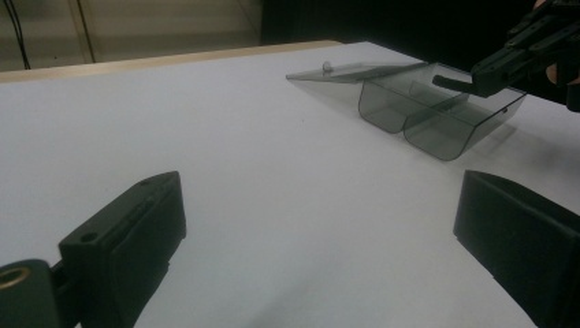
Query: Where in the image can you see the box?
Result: x=439, y=130
